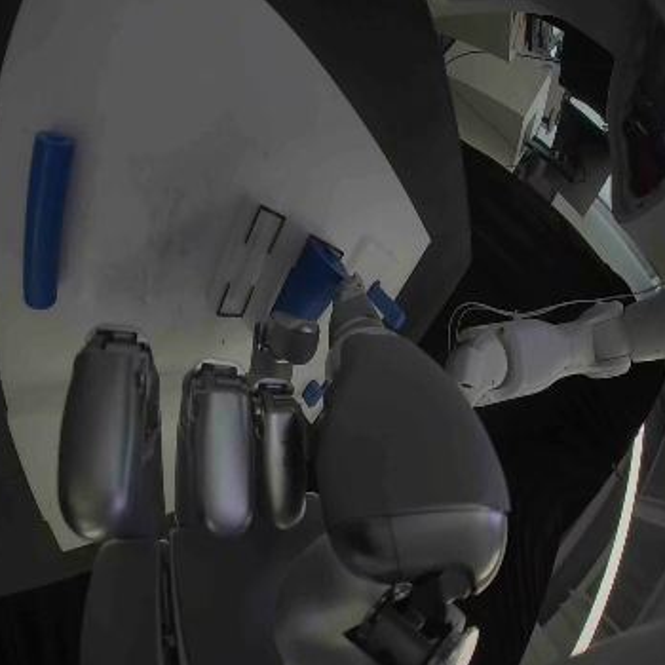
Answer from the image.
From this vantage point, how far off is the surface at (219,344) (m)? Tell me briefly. Looking through the camera, the surface at (219,344) is about 0.165 m away.
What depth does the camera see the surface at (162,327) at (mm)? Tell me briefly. Seen from the camera, the surface at (162,327) lies at a depth of 123 mm.
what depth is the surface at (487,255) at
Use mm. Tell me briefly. The surface at (487,255) is at a depth of 1209 mm.
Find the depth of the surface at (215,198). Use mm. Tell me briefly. The depth of the surface at (215,198) is 108 mm.
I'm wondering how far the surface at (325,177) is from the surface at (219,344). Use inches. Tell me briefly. The distance of the surface at (219,344) from the surface at (325,177) is about 4.5 in.
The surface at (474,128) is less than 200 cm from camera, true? Yes
